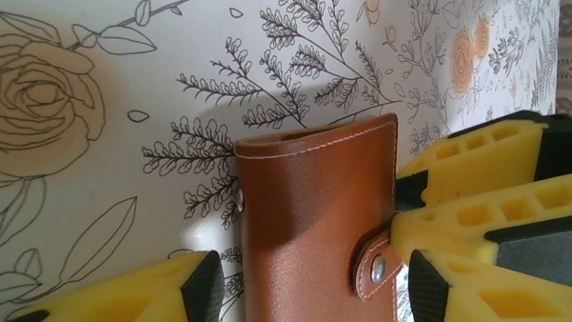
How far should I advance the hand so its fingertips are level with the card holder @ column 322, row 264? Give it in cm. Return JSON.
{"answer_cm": 1.2}
